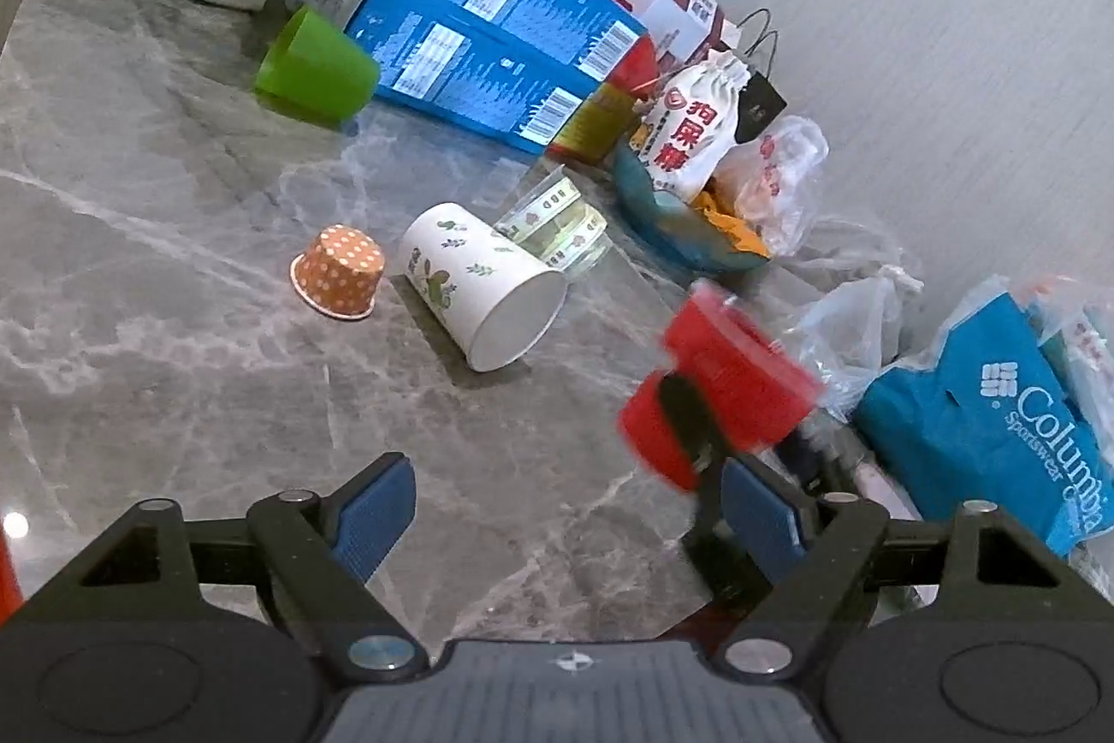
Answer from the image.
Operator: Is the width of the white paper cup at (489,292) under 1.2 inches?
A: Yes
B: No
Robot: B
Operator: Seen from the camera, does the green cup at (318,75) appear farther or closer than the blue bag at (988,423)?
A: farther
B: closer
Robot: B
Operator: Relative to the green cup at (318,75), tell me if the blue bag at (988,423) is right or left in the image.
A: left
B: right
Robot: B
